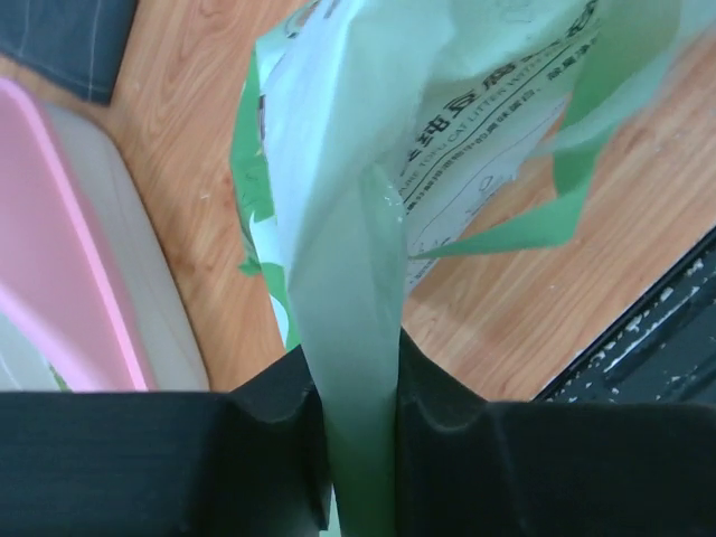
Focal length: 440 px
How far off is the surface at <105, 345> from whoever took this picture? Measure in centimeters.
around 30.7 cm

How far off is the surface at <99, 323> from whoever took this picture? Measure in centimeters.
around 30.7 cm

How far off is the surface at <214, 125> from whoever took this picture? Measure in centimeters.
around 35.3 cm

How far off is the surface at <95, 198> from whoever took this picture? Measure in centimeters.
around 33.9 cm

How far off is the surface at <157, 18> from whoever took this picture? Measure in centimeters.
around 36.1 cm

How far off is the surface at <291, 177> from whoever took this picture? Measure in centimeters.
around 8.0 cm

